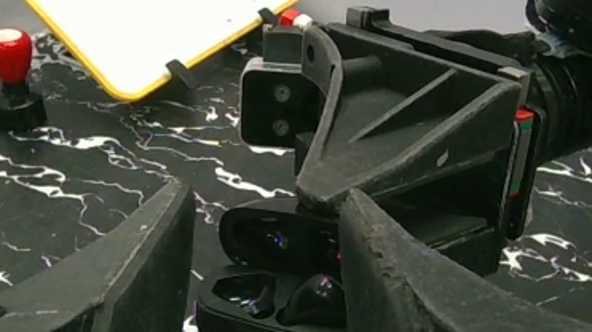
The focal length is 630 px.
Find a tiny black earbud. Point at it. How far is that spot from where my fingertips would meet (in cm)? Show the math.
Where the fingertips would meet: pixel (263, 205), depth: about 14.9 cm
Tiny black earbud: pixel (316, 304), depth: about 15.4 cm
Forward = object depth - fingertip depth = 15.4 - 14.9 = 0.5 cm
Right of the fingertips: about 1.3 cm
Down from the fingertips: about 2.5 cm
Straight-line distance = sqrt(forward^2 + right^2 + down^2) = sqrt(0.5^2 + 1.3^2 + 2.5^2) = 2.9 cm
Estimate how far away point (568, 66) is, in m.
0.263
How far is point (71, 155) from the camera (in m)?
0.478
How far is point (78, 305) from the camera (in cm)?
8.0
